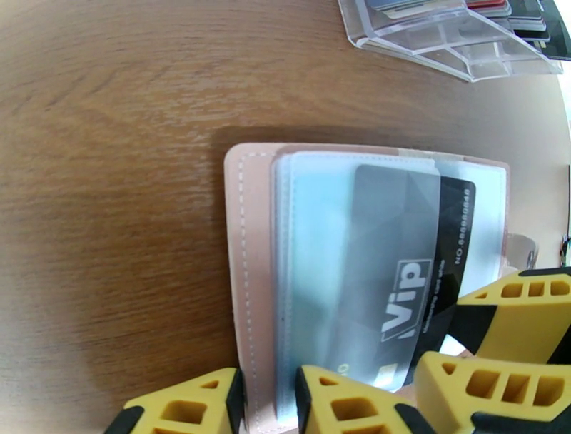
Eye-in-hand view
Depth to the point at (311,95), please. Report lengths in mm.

88 mm.

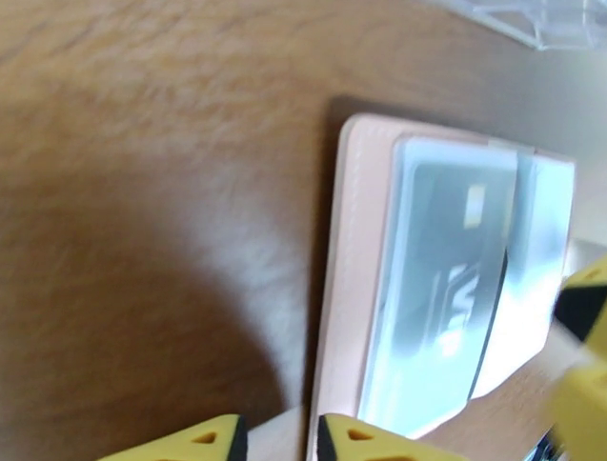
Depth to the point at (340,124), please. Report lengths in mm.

88 mm.

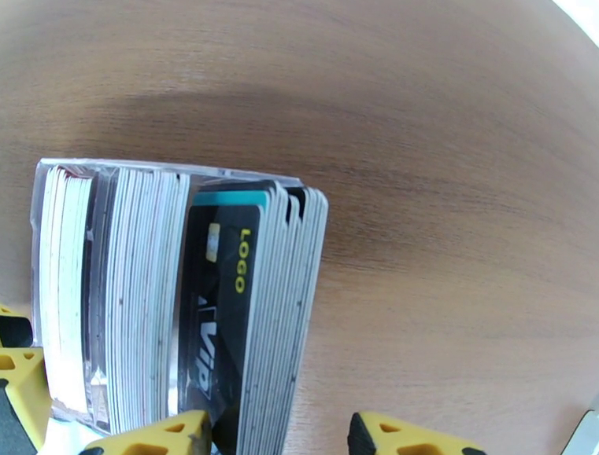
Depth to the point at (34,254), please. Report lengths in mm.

130 mm.

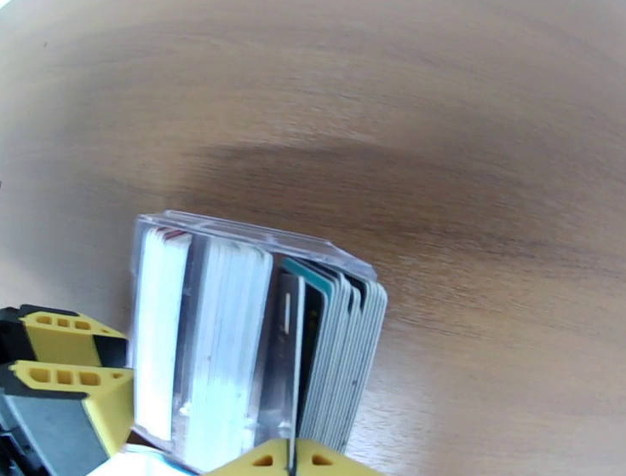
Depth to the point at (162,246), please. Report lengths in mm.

120 mm.

